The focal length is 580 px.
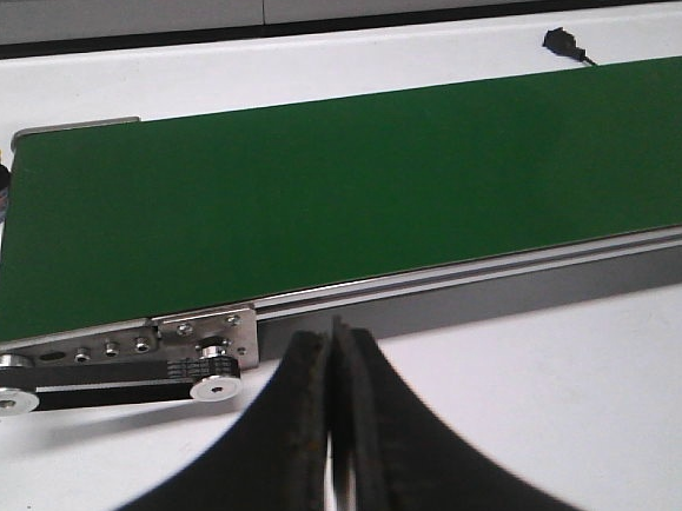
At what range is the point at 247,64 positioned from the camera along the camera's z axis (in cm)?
53.0

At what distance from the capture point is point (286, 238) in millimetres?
325

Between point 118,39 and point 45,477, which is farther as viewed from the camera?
point 118,39

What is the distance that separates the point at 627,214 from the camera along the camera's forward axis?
34.8 centimetres

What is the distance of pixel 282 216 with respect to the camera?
335mm

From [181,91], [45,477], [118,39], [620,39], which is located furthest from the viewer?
[620,39]

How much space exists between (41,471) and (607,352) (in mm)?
339

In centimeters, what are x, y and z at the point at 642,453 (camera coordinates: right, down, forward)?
(17.0, 11.2, 33.7)

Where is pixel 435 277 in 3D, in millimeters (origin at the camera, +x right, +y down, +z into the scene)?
(53, 12, 327)

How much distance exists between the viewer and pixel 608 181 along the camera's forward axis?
36.4 centimetres

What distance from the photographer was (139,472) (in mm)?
315

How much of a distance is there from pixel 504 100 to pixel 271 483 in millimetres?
385

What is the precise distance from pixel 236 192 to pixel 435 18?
358 millimetres

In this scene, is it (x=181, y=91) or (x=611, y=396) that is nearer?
(x=611, y=396)

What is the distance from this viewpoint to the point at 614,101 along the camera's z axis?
0.410 meters

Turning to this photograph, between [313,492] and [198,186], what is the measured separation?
0.294 metres

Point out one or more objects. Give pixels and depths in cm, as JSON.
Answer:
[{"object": "green conveyor belt", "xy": [339, 180], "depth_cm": 35.3}, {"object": "belt pulley", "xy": [217, 367], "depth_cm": 30.3}]

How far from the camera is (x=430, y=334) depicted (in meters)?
0.377
